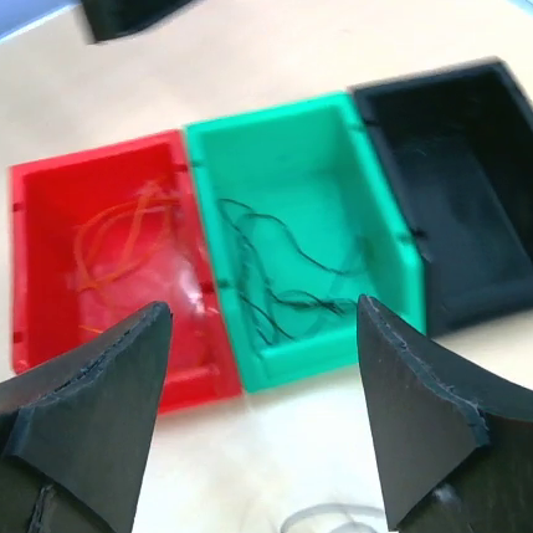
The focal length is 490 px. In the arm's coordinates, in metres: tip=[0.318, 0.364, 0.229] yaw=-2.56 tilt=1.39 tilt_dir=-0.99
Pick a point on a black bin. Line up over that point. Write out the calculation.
Black bin: at (502, 215)
Going straight down, the gripper lands at: (281, 425)
Error right in the picture ≈ 0.177 m
Error up in the picture ≈ 0.154 m
Picture right, in the arm's axes = (cos(yaw), sin(yaw)) = (cos(-2.56), sin(-2.56)) = (-0.836, -0.549)
Picture up, in the arm's axes = (-sin(yaw), cos(yaw)) = (0.549, -0.836)
Move = error right * picture right + error up * picture up = 0.177 * (-0.836, -0.549) + 0.154 * (0.549, -0.836) = (-0.063, -0.226) m
New position = tip + move = (0.318, 0.364) + (-0.063, -0.226) = (0.255, 0.138) m
Distance to move = sqrt((-0.063)^2 + (-0.226)^2) = 0.235 m
Lined up before moving (within 0.02 m)? 0.235 >= 0.02, so no
